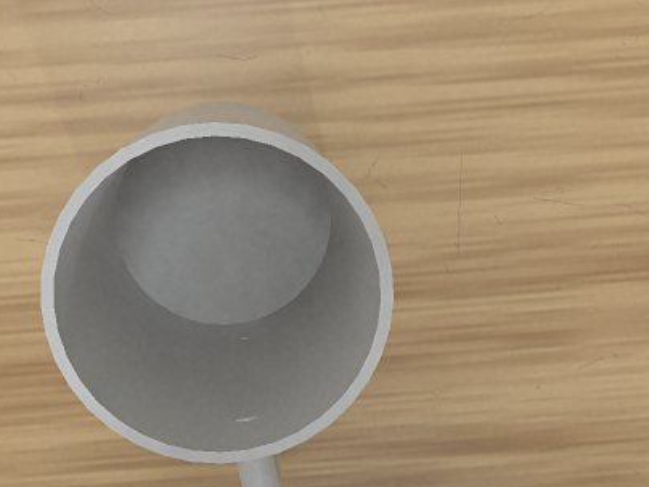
range to the mug at 217,291: 312 mm.
pixel 593,323 depth: 333 mm.
depth at pixel 530,92: 313 mm.
depth order pixel 148,392 vs pixel 556,7 - farther: Pixel 556,7.
